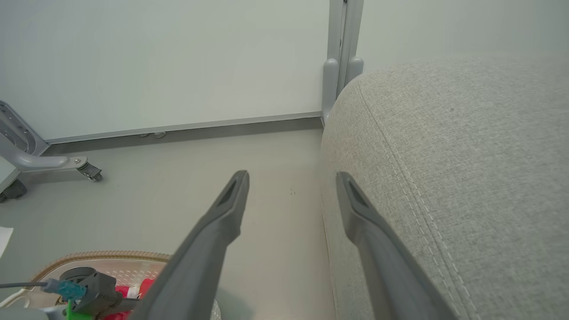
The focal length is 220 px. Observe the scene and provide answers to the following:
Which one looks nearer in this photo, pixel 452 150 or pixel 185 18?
pixel 452 150

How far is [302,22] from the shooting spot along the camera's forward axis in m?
0.515

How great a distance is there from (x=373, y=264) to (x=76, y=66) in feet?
2.606

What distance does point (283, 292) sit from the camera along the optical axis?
0.411 metres

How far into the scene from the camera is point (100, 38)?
1.658 ft

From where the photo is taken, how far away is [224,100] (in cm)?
64.5

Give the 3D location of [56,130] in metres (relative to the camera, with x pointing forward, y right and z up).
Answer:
(0.675, -0.740, 0.098)

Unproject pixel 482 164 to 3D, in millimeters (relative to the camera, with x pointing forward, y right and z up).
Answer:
(151, 141, -3)

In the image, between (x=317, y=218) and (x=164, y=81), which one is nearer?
(x=317, y=218)

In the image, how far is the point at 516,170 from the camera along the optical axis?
0.140 meters

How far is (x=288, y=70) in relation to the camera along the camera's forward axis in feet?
1.952

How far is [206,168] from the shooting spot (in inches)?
25.75

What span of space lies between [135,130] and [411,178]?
2.605 ft

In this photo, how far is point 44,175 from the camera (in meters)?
0.694

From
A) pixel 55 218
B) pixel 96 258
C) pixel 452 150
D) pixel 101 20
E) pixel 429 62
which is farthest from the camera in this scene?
pixel 55 218

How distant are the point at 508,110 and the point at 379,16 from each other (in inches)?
18.01

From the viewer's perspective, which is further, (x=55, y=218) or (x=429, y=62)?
(x=55, y=218)

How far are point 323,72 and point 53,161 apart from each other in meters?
0.821

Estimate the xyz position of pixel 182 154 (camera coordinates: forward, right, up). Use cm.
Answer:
(70.7, -33.2, 1.8)

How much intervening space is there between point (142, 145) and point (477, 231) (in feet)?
2.904

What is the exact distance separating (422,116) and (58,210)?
0.884 m

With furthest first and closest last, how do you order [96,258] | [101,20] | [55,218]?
[55,218], [101,20], [96,258]

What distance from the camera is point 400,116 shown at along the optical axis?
8.44 inches
